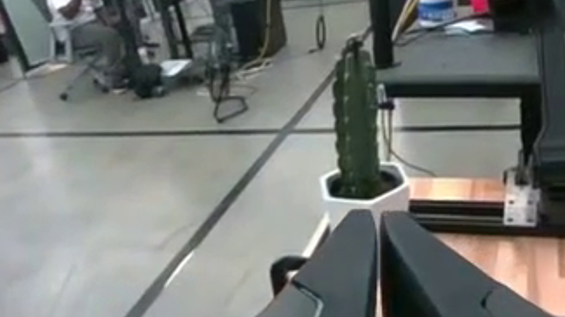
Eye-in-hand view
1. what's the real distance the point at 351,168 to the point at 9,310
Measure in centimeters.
216.4
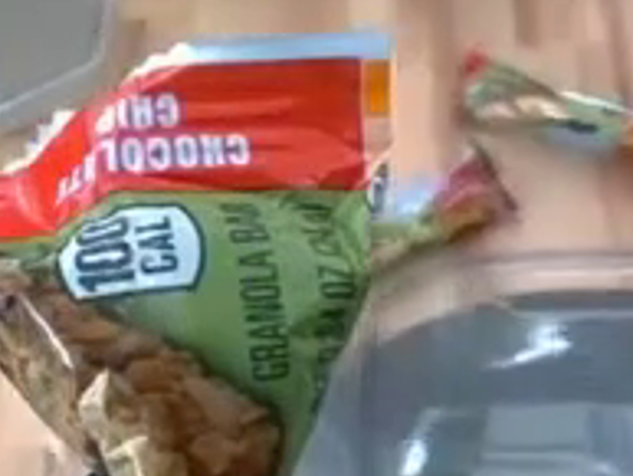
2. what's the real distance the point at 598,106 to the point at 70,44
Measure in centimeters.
29.0
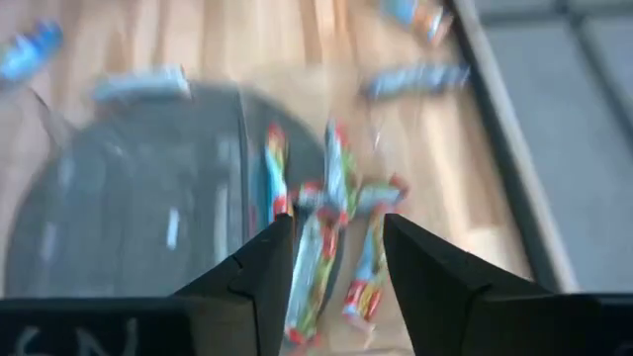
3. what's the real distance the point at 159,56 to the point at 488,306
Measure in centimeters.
50.2
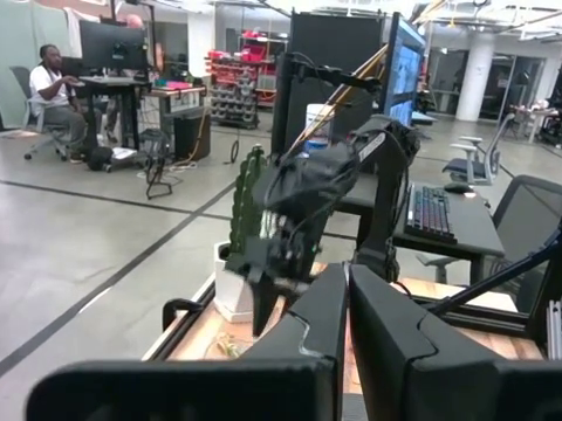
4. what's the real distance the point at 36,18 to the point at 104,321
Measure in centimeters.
412.6
